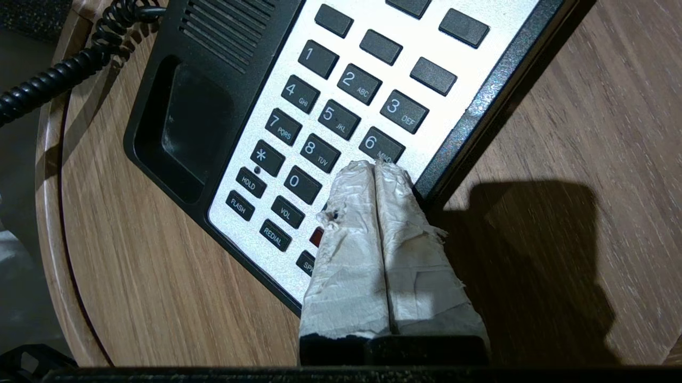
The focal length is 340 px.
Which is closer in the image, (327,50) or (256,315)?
(327,50)

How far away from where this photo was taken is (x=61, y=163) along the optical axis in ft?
0.839

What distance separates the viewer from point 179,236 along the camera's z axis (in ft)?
0.707

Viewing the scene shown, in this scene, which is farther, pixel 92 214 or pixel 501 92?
pixel 92 214

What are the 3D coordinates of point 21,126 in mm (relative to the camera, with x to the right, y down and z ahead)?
(-366, -79, 386)

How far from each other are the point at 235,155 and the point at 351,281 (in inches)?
4.17

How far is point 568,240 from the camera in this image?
14.1 cm

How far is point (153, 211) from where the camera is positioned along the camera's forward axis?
224 mm

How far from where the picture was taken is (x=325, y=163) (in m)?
0.142

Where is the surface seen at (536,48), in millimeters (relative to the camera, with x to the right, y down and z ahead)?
(63, -48, 111)

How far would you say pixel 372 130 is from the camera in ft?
0.432

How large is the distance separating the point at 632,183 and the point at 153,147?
0.758 feet

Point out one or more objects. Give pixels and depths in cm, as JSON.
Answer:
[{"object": "keys", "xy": [325, 114], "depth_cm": 14.0}]

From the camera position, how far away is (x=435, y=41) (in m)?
0.121

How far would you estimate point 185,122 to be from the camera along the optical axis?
0.607 feet

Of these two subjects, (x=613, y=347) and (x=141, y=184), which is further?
(x=141, y=184)

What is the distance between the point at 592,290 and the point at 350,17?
146 millimetres

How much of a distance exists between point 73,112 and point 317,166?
8.65 inches
